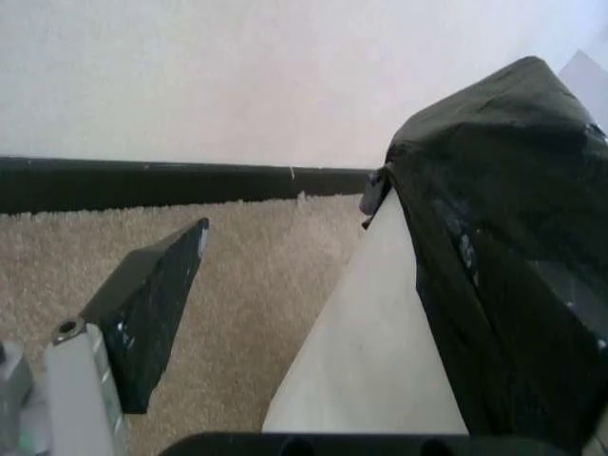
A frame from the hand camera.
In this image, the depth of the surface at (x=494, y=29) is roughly 0.636 m.
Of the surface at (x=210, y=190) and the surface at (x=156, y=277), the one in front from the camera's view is the surface at (x=156, y=277).
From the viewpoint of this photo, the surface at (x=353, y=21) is 0.413 m away.
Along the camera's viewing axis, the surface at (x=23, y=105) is 0.267 m out.
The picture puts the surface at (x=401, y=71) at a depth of 0.545 m.
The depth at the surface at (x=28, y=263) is 0.297 m.
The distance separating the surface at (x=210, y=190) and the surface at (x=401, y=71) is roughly 0.371 m.
